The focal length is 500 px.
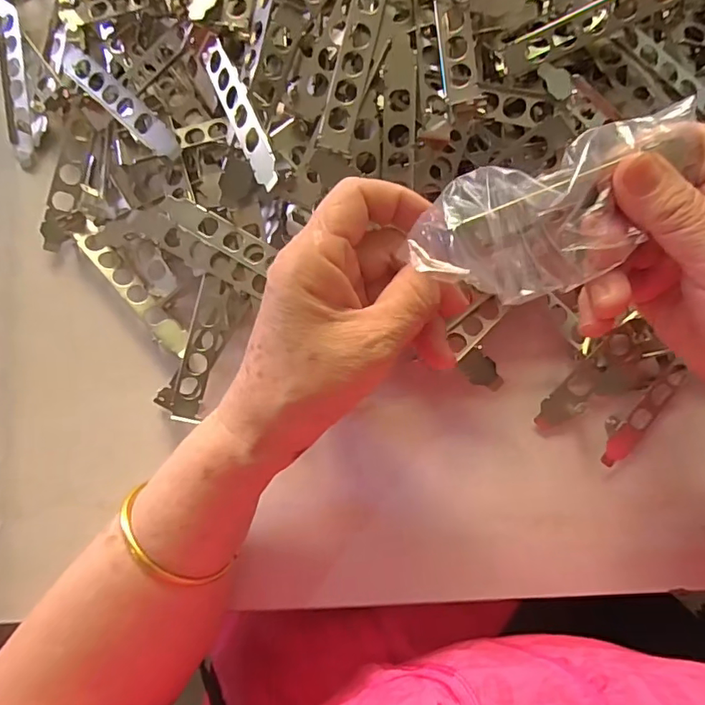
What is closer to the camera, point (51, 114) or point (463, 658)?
point (463, 658)

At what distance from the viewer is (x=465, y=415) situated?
32.0 cm

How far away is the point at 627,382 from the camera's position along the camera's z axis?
1.058 ft

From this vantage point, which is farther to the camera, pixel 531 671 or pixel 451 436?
pixel 451 436

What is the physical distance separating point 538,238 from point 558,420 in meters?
0.143

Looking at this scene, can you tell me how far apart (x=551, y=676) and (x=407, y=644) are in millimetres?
113

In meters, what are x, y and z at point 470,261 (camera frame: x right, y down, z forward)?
(0.051, -0.039, 0.217)

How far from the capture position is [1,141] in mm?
346

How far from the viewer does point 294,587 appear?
0.307m

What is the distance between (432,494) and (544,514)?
0.070 meters

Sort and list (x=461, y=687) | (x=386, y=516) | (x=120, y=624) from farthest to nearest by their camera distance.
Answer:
1. (x=386, y=516)
2. (x=120, y=624)
3. (x=461, y=687)

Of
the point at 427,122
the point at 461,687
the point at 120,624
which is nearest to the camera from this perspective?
the point at 461,687

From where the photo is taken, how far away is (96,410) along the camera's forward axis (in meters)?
0.324

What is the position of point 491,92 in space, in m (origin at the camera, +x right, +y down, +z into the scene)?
(0.081, -0.151, 0.290)

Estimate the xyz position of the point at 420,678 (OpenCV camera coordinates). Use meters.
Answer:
(0.031, 0.147, 0.225)

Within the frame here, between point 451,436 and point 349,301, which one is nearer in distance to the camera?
point 349,301

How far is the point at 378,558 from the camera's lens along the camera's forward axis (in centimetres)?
31.3

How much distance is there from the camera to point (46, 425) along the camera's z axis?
1.067 feet

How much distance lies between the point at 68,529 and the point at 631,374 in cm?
37.0

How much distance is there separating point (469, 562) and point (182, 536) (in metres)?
0.174

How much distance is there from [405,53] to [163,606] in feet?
1.056

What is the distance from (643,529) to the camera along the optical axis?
31.1 cm

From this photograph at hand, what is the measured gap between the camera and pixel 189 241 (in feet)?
1.032
